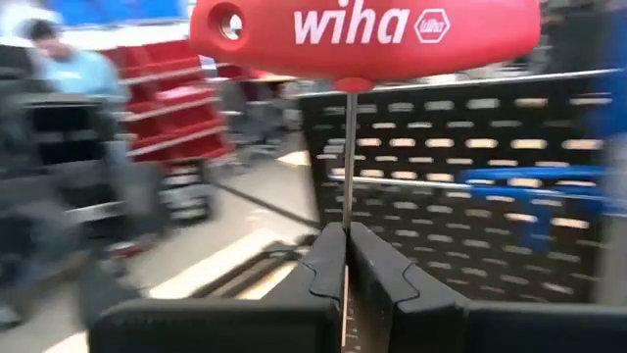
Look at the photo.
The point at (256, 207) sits 294 centimeters from the camera.
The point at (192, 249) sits 243 centimeters from the camera.
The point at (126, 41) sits 298 centimeters from the camera.
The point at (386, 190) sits 25 centimeters from the camera.
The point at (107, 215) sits 21 centimeters from the camera.
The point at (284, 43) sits 7 centimeters from the camera.
